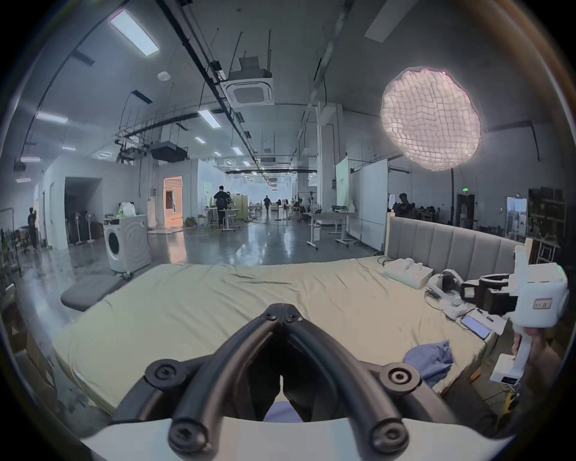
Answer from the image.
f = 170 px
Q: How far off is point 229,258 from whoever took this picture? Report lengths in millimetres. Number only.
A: 2994
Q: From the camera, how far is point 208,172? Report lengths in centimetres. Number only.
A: 677
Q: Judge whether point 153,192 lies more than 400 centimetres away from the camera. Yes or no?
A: yes
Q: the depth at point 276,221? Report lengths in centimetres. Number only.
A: 729
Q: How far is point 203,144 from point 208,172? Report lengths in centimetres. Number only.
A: 135
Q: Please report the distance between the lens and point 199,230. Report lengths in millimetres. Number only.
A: 5621
